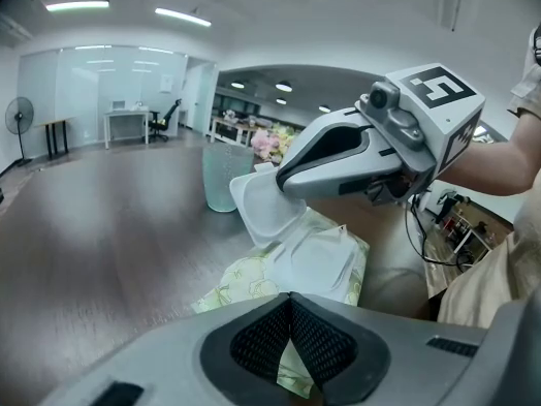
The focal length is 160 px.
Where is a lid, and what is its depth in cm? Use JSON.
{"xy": [271, 216], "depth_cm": 13.5}
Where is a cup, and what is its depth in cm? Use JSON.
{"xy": [224, 162], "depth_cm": 20.0}
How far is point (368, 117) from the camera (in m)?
0.125
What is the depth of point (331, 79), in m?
3.204
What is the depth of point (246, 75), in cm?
376.3
